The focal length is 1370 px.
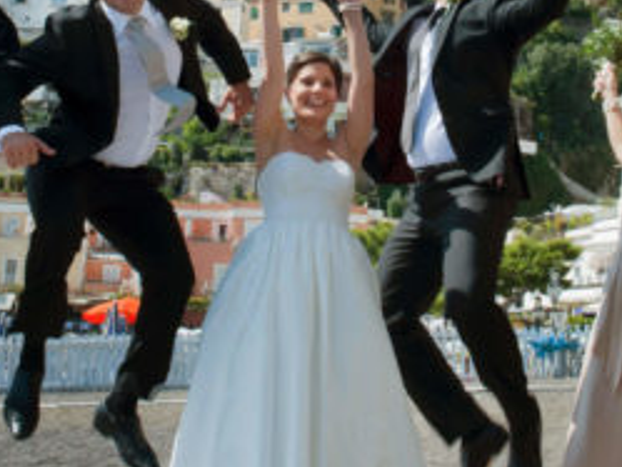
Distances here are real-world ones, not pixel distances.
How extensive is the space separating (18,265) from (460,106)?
180 ft

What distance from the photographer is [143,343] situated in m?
5.36

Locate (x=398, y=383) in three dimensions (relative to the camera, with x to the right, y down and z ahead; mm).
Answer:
(294, 498, 4660)

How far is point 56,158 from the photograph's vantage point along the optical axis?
5.25 m

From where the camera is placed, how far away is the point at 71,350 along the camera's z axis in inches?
940

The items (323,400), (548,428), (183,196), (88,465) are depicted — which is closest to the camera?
(323,400)

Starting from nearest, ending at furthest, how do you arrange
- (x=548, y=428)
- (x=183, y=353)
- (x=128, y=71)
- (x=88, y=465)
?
1. (x=128, y=71)
2. (x=88, y=465)
3. (x=548, y=428)
4. (x=183, y=353)

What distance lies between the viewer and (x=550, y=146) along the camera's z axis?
235 feet

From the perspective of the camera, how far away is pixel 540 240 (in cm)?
4233

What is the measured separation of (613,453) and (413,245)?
1.09 m

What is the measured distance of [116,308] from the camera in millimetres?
28468

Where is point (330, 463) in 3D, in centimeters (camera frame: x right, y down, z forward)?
(7, 73, 447)

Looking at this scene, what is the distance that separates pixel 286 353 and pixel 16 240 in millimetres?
53921

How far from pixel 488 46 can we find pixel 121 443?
2.05m

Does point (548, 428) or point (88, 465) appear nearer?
point (88, 465)

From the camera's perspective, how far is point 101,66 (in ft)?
17.3

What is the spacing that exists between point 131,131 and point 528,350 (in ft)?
65.1

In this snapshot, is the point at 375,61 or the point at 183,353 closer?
the point at 375,61

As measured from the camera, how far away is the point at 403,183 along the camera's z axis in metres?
5.65

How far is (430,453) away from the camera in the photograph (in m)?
11.5

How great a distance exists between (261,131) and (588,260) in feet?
57.2

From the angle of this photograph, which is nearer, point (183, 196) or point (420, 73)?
point (420, 73)

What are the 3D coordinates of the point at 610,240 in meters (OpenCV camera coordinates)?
(4.99, 0.12, 22.85)
